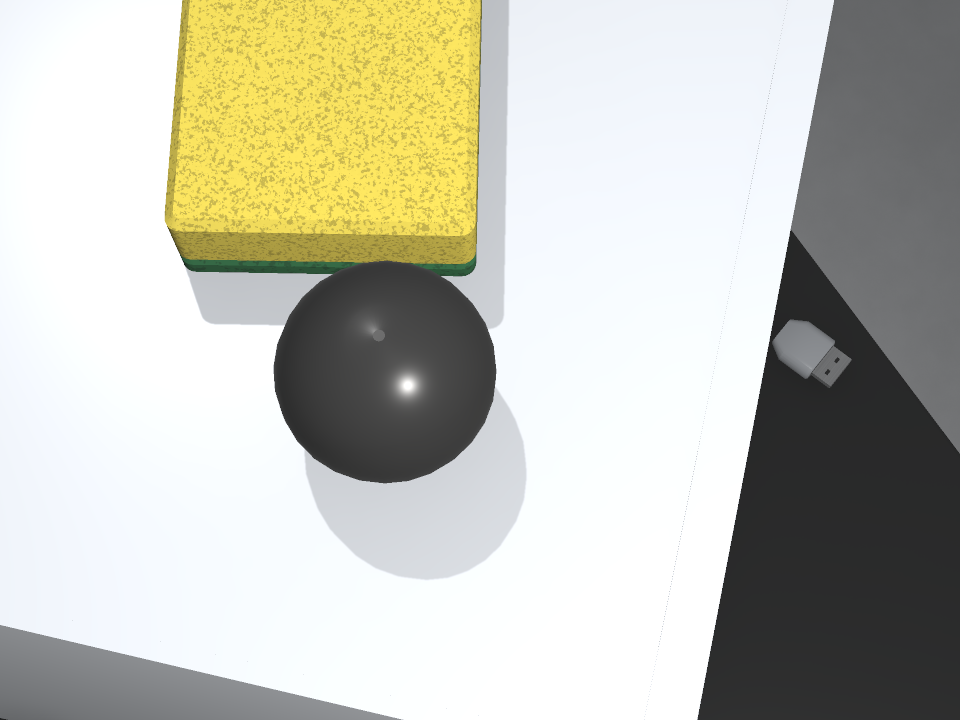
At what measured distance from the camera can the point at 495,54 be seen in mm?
384

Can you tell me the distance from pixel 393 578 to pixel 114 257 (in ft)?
0.298

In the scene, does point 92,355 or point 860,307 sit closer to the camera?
point 92,355

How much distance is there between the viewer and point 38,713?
569 mm

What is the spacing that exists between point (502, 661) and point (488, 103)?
121mm

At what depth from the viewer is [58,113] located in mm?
380

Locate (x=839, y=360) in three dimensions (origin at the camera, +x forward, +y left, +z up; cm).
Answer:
(67.6, -13.8, 0.0)

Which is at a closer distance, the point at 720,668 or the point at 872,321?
the point at 720,668

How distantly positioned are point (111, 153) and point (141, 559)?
3.52 inches

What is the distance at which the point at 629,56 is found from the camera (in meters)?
0.384

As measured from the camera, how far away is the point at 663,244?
0.370m

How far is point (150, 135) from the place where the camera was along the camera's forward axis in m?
0.379

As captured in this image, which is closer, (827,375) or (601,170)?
(601,170)

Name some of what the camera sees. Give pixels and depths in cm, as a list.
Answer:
- plug (810, 352): 67.5 cm

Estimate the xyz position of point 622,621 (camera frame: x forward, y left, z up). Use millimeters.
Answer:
(345, -28, -51)

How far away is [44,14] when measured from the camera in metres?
0.388

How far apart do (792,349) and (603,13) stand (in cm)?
31.1

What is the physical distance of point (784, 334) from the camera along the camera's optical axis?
2.226ft
